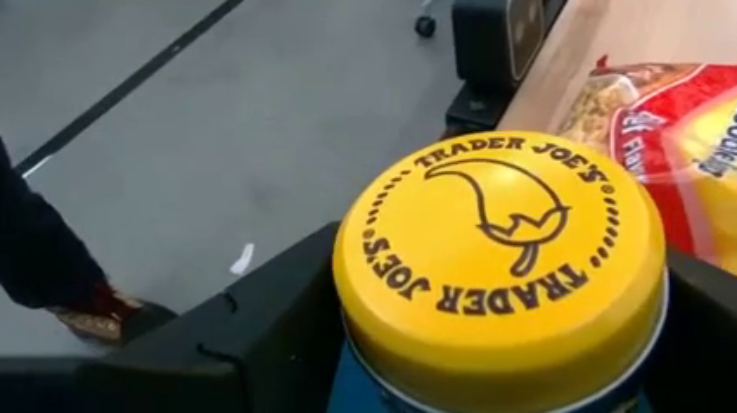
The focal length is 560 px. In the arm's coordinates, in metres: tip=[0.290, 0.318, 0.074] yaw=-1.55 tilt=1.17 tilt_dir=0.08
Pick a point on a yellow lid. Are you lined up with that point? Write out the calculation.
Yellow lid: pixel (502, 270)
Spot straight below the gripper: (484, 248)
Error right in the picture ≈ 0.002 m
Error up in the picture ≈ -0.025 m
Picture right, in the arm's axes = (cos(yaw), sin(yaw)) = (cos(-1.55), sin(-1.55)) = (0.021, -1.000)
Picture up, in the arm's axes = (-sin(yaw), cos(yaw)) = (1.000, 0.021)
Move = error right * picture right + error up * picture up = 0.002 * (0.021, -1.000) + (-0.025) * (1.000, 0.021) = (-0.025, -0.003) m
Target = tip + move = (0.290, 0.318) + (-0.025, -0.003) = (0.265, 0.315) m
Distance to move = sqrt((-0.025)^2 + (-0.003)^2) = 0.025 m
Lined up (within 0.02 m)? 0.025 >= 0.02, so no
